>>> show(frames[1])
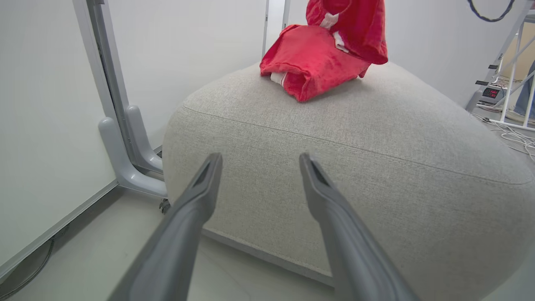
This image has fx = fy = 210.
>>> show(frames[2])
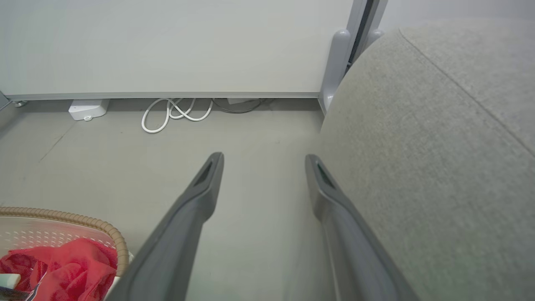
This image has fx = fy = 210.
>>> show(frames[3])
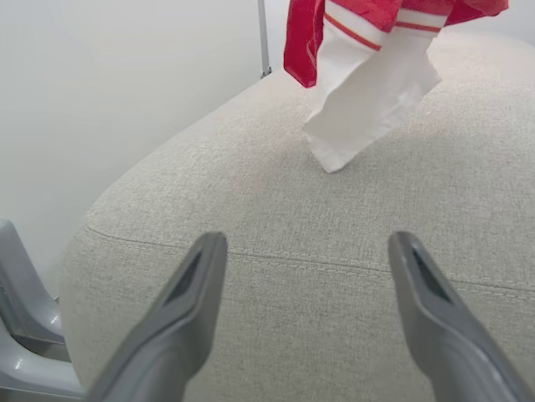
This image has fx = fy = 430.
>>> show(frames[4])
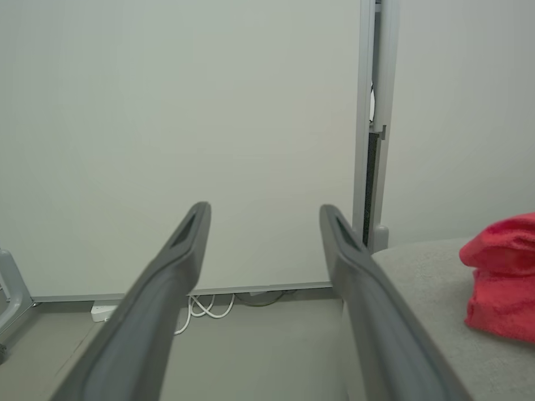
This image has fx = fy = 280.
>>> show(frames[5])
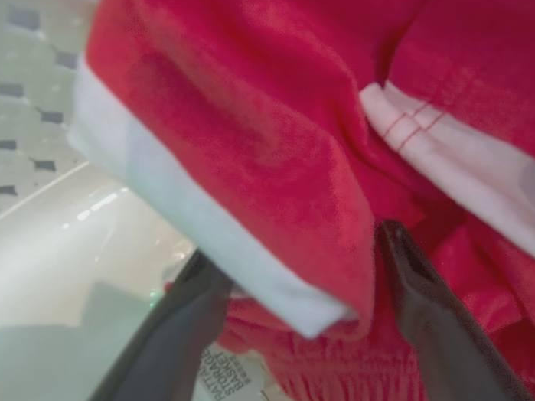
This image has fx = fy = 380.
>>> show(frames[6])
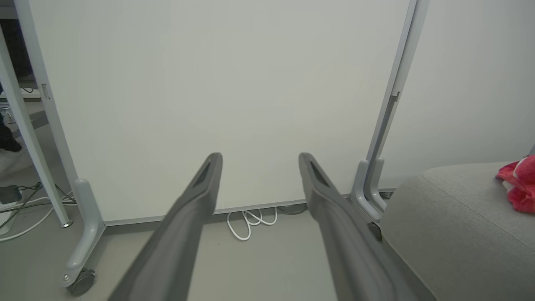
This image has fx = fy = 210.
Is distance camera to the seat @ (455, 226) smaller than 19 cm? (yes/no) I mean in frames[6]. no
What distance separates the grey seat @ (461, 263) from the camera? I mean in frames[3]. 24.8 cm
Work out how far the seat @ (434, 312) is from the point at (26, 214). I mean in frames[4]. 91.2 cm
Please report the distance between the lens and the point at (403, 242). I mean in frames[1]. 24.2 cm
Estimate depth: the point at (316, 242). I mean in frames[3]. 28.3 cm
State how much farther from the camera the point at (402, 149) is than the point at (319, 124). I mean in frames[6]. 15.0 cm
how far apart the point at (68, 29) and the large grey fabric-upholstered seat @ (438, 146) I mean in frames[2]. 68.1 cm
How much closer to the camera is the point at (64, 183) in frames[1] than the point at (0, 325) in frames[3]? 17.5 cm
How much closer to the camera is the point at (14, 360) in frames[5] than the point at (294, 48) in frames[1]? 18.9 cm
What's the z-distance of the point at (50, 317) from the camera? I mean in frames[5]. 13.9 cm
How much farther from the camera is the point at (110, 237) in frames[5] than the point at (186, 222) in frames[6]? 6.8 cm
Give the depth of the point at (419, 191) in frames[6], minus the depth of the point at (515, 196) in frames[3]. 24.0 cm
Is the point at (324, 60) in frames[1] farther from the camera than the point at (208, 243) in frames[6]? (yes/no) no
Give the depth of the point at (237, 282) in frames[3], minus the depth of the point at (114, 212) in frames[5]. 15.4 cm
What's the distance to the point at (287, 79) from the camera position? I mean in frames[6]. 59.5 cm
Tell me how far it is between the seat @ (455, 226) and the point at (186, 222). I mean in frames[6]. 57.5 cm
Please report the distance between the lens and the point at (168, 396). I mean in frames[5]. 6.6 cm
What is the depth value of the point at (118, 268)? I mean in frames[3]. 33.1 cm
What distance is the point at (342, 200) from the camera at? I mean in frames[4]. 69.0 cm
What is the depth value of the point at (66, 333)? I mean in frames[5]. 14.0 cm
